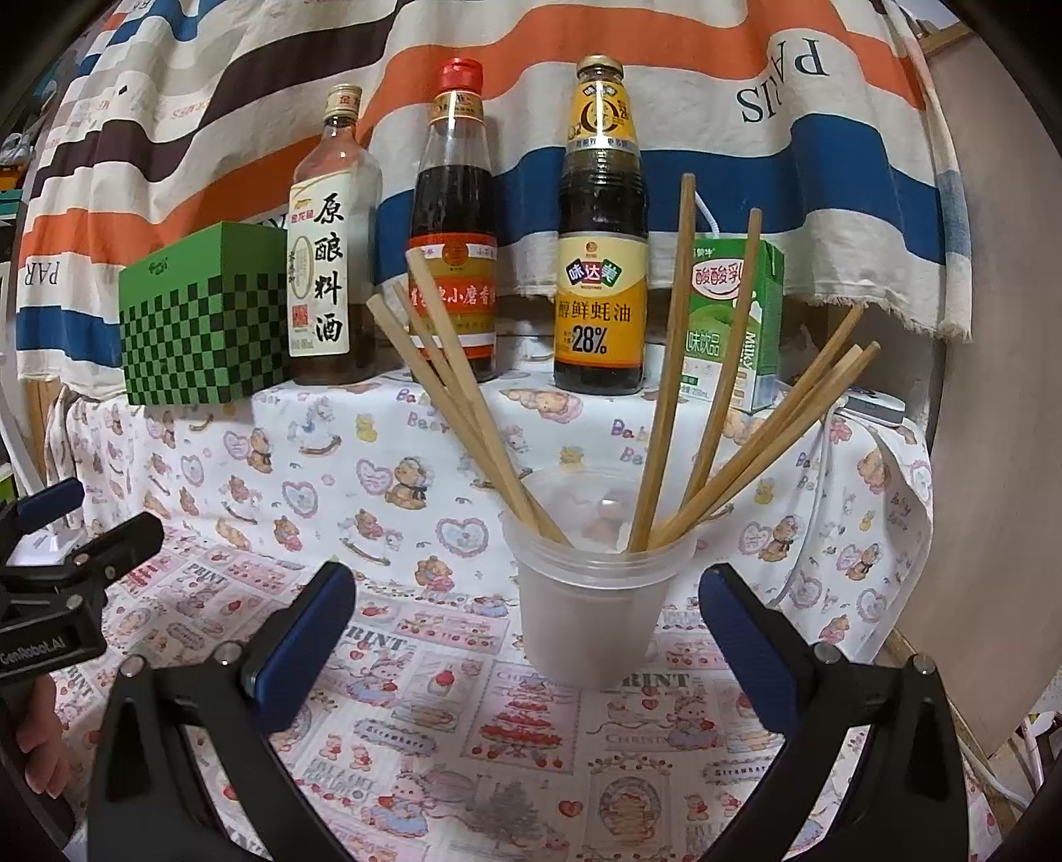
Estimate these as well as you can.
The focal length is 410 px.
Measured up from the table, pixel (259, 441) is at 10.7 centimetres.
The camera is 18.5 centimetres above the table.
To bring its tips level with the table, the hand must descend 11.2 centimetres.
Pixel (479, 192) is 27.8 centimetres above the table.
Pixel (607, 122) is 32.3 centimetres above the table.
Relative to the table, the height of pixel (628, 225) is 25.0 centimetres.
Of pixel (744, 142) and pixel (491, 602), pixel (744, 142) is higher.
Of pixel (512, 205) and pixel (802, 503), pixel (512, 205) is higher.
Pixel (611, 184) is 27.7 centimetres above the table.
